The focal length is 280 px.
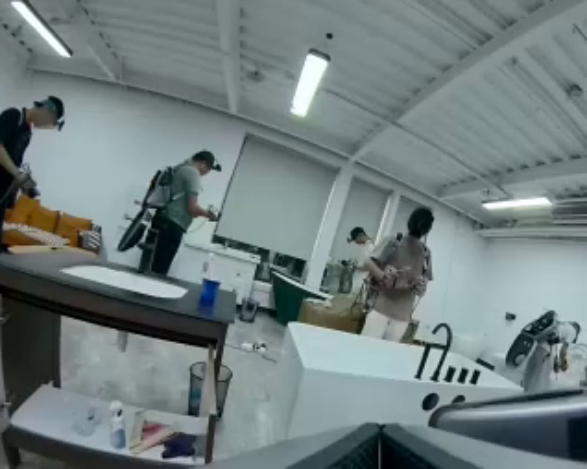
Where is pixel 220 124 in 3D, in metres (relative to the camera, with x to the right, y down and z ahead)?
(-1.120, -1.647, 4.311)

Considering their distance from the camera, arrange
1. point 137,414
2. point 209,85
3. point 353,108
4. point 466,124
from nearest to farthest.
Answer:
point 137,414, point 466,124, point 353,108, point 209,85

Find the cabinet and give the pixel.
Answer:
(107, 290)

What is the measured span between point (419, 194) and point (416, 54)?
2978mm

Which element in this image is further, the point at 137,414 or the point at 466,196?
the point at 466,196

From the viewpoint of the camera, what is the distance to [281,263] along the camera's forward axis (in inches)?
181.96

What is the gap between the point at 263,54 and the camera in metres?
2.93

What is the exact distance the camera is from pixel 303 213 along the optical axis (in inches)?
183.89

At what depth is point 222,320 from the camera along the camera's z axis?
0.80m

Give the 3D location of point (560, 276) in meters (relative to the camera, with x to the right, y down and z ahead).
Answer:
(3.838, 0.445, 2.880)

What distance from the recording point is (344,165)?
4612 millimetres

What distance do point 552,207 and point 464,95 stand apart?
2278 mm

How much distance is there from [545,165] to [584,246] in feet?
4.95

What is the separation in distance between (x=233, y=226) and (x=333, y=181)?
1.76m

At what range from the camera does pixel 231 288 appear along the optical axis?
3723 mm

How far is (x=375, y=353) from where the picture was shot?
1.42 meters

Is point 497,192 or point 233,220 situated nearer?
point 497,192

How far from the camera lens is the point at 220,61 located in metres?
3.29
